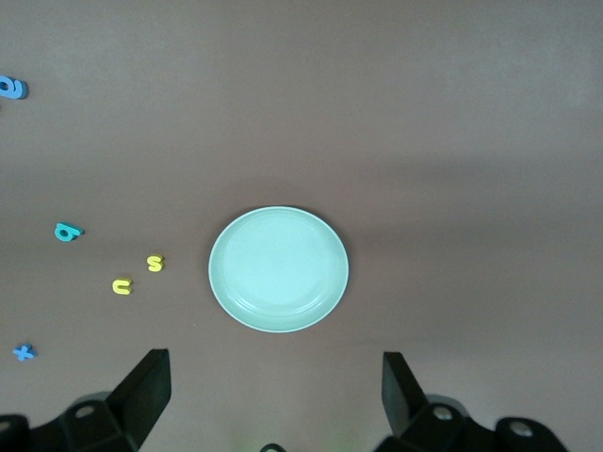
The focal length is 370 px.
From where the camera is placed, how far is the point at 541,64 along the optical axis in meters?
0.46

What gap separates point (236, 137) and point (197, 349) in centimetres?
34.5

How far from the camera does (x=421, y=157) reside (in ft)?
1.63

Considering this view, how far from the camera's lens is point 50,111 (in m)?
0.46

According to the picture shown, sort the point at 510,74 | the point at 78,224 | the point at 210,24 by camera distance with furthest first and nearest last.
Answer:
the point at 78,224 > the point at 510,74 > the point at 210,24

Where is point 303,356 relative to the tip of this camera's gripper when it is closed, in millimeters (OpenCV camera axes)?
(11, 152, 434)

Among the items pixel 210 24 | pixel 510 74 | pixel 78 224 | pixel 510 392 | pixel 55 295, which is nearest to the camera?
pixel 210 24

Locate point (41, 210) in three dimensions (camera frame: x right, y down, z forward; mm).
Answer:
(-364, -24, 502)

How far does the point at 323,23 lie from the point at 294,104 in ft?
0.33

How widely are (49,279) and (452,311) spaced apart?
0.62 m

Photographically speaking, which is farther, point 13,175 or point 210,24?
point 13,175

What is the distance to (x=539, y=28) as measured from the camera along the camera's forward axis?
1.478ft

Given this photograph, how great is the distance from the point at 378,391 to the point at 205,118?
0.52 m

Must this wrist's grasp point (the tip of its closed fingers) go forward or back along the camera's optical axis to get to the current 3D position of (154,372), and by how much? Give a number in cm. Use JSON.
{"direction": "back", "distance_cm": 2.9}

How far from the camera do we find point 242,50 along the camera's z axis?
446 millimetres

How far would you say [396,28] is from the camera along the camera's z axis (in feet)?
1.46

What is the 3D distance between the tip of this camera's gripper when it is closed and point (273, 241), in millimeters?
366

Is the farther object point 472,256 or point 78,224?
point 472,256

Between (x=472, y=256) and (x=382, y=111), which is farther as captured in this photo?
(x=472, y=256)

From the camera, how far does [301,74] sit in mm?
458

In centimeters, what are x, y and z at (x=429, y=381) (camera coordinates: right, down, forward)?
(21.6, 26.6, 62.4)

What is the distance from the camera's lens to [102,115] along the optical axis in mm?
465

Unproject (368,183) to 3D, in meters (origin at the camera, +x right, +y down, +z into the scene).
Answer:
(0.090, -0.062, 0.507)

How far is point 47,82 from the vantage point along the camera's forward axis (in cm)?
45.0

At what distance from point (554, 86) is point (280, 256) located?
0.43 metres

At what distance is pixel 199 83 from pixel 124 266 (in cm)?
28.3

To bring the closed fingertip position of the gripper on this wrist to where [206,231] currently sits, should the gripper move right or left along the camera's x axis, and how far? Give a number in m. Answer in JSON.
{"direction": "left", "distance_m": 0.128}
